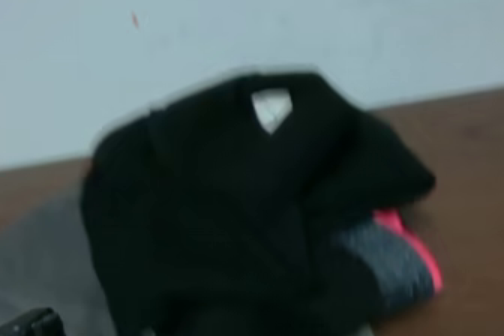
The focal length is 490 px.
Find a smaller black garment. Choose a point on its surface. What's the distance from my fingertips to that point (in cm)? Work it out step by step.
Where the fingertips would meet: at (292, 332), depth ≈ 9.5 cm
Smaller black garment: at (222, 198), depth ≈ 28.9 cm
Ahead = object depth − fingertip depth = 28.9 − 9.5 = 19.4 cm
Right of the fingertips ≈ -4.3 cm
Down from the fingertips ≈ -1.1 cm
Distance = √(ahead² + right² + down²) = √(19.4² + (-4.3)² + (-1.1)²) = 19.9 cm
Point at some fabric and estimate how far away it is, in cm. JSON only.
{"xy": [29, 272], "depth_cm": 32.6}
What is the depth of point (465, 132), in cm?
55.4
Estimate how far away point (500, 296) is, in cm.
35.2
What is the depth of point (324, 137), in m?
0.33
